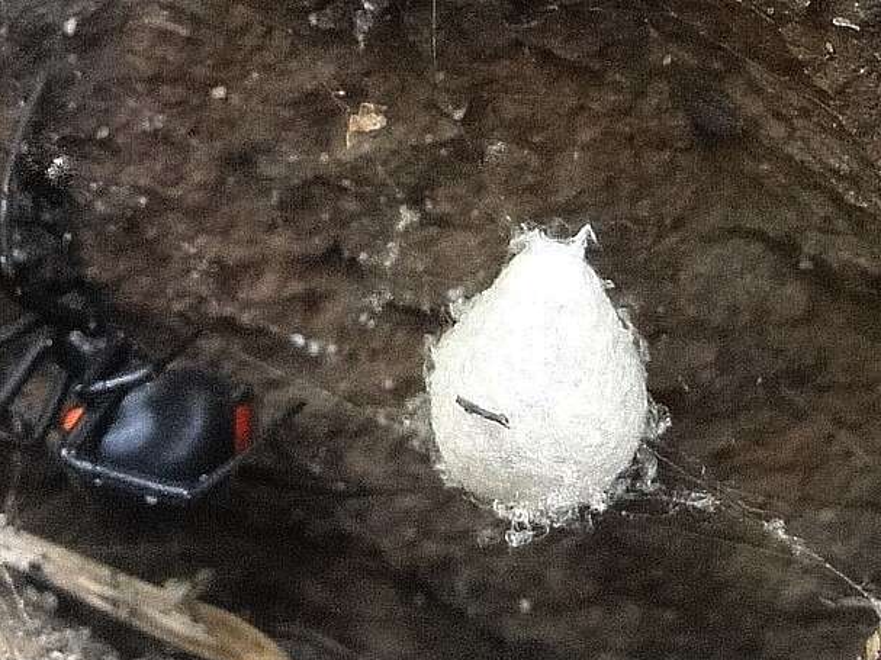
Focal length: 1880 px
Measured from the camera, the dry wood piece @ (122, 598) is 10.7 cm away.
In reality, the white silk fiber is 1.1 cm wide.
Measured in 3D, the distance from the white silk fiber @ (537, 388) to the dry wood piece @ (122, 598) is 2.9 cm.
